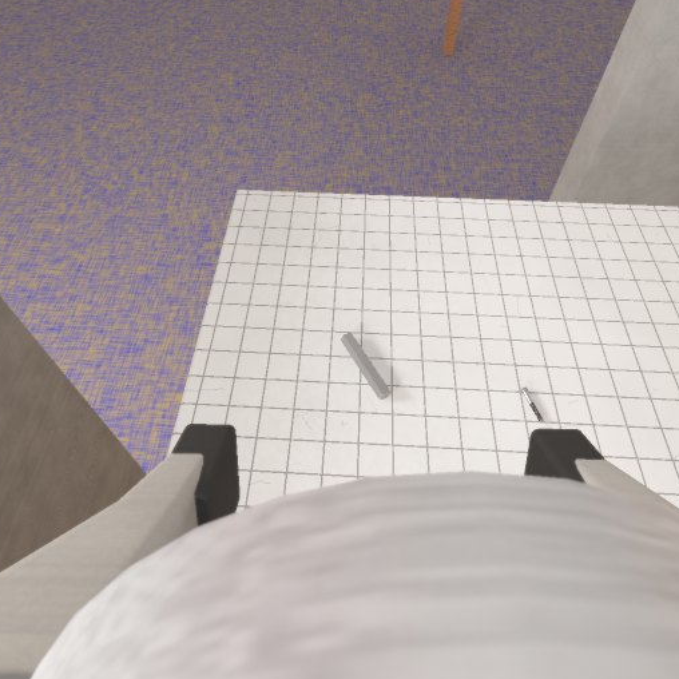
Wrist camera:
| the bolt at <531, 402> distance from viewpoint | 0.3 m. |
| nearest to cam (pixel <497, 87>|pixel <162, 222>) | Pixel <162, 222>. |
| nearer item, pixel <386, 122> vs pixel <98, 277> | Pixel <98, 277>. |
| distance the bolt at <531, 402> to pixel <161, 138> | 2.2 m. |
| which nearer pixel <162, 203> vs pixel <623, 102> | Pixel <623, 102>. |
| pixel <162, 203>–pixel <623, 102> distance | 1.5 m. |
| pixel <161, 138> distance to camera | 2.1 m. |
